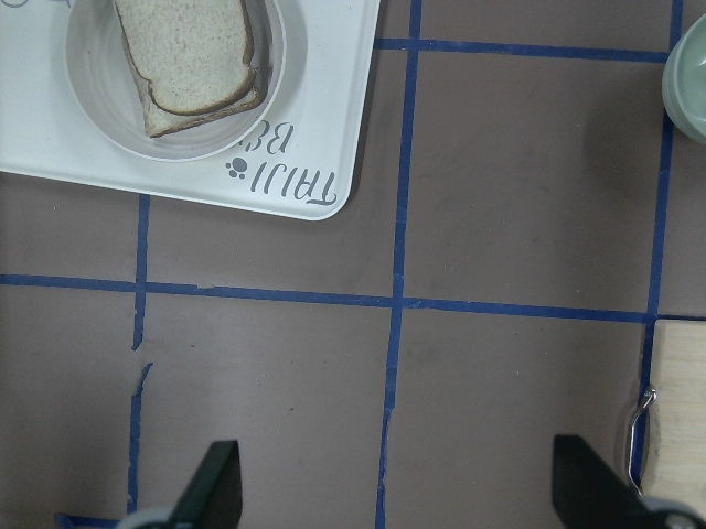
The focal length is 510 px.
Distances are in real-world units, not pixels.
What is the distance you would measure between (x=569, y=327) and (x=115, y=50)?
497mm

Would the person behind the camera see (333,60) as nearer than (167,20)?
No

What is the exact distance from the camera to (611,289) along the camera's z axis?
47.6 centimetres

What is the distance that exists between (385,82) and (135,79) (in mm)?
225

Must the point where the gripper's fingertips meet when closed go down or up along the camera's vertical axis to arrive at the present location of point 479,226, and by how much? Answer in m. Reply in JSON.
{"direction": "up", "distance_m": 0.093}

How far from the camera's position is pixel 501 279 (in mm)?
479

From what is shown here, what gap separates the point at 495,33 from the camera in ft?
1.530

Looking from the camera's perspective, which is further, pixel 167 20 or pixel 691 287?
pixel 691 287

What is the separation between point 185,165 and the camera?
482 mm

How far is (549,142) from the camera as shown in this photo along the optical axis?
470mm

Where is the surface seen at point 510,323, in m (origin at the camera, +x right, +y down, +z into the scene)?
(0.145, 0.055, 0.481)

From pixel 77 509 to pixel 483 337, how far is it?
0.431 metres

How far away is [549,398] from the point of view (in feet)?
1.588

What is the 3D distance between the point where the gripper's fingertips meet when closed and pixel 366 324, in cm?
32.5

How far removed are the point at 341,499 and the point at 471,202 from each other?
0.311 meters

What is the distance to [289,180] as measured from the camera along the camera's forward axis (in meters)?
0.479

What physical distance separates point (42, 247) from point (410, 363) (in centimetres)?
36.9

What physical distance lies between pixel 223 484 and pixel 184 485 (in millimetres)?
423

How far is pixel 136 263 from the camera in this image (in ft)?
1.601

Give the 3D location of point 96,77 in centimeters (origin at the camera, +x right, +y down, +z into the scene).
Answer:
(-24.2, -17.5, 47.9)

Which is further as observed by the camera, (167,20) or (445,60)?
(445,60)

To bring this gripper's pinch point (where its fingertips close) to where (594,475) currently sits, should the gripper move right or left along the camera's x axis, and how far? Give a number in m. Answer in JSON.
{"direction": "right", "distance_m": 0.045}

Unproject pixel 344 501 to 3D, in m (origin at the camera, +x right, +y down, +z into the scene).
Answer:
(-0.010, 0.230, 0.496)

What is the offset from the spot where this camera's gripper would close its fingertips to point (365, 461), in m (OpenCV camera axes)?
(-0.002, 0.132, 0.333)

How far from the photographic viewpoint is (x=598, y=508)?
11.8 centimetres
